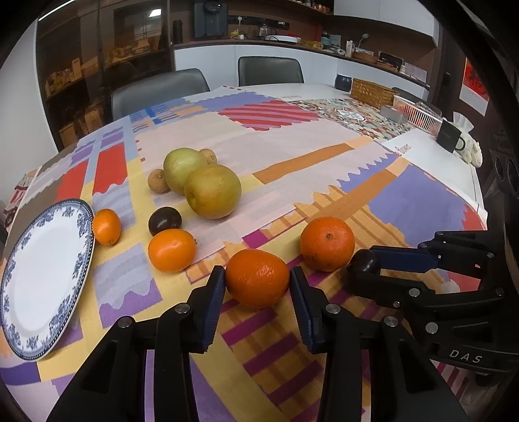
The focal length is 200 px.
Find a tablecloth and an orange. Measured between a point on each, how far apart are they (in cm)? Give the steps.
Tablecloth: pixel (324, 156), depth ~ 26.5 cm
Orange: pixel (258, 278), depth ~ 10.3 cm
Difference across the image ~ 15.7 cm
Depth difference = 26.5 - 10.3 = 16.2 cm
Straight-line distance = sqrt(difference across the image**2 + depth difference**2) = sqrt(15.7**2 + 16.2**2) = 22.6 cm
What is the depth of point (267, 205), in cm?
19.2
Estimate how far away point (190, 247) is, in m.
0.14
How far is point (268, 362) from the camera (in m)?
0.10
